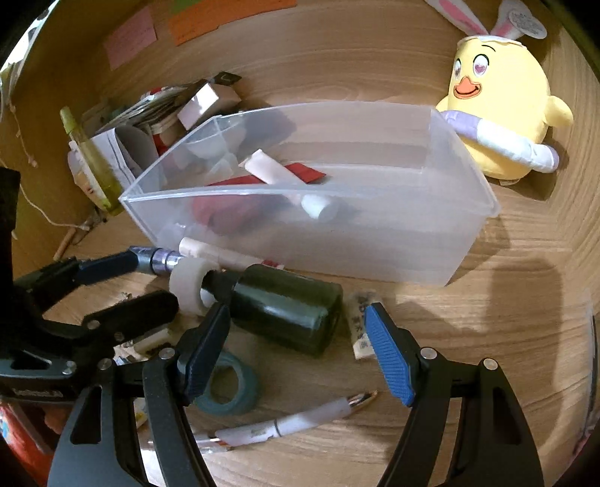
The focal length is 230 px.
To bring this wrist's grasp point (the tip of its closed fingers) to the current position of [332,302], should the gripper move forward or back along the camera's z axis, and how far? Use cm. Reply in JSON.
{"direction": "back", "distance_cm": 2.2}

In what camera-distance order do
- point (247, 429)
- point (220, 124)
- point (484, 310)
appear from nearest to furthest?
point (247, 429) → point (484, 310) → point (220, 124)

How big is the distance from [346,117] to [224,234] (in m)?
0.169

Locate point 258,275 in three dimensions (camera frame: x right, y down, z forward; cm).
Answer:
(-2.0, 1.4, 12.3)

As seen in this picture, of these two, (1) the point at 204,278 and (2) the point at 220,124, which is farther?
(2) the point at 220,124

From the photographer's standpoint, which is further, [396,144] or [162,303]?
[396,144]

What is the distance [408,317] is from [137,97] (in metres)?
0.550

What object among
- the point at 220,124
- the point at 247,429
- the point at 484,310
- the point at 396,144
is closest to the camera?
the point at 247,429

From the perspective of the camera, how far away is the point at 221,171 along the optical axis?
0.873 feet

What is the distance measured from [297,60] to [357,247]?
0.295m

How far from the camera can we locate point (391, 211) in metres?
0.099

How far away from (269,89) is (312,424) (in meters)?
0.391

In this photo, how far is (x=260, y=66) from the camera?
0.264 m

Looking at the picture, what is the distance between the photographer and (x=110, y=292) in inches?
7.58

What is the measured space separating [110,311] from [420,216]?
6.01 inches

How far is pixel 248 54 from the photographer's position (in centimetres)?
24.9

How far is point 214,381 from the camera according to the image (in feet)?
0.403

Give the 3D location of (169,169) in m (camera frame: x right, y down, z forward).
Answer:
(-0.125, -0.079, 0.195)

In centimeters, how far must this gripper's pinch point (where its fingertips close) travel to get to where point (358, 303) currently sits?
3.6

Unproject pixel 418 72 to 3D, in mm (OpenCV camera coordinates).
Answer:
(171, -247, 218)

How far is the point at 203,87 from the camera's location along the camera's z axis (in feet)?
0.793

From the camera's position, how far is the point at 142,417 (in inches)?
3.83

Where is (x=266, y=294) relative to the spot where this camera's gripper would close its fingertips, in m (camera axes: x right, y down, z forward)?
(-0.016, -0.014, -0.015)

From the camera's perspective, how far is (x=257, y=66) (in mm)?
265

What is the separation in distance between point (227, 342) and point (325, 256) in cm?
8.6

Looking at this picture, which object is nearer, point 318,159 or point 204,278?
point 204,278

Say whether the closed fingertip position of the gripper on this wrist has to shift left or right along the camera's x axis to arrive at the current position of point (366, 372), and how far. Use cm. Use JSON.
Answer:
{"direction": "right", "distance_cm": 3.9}
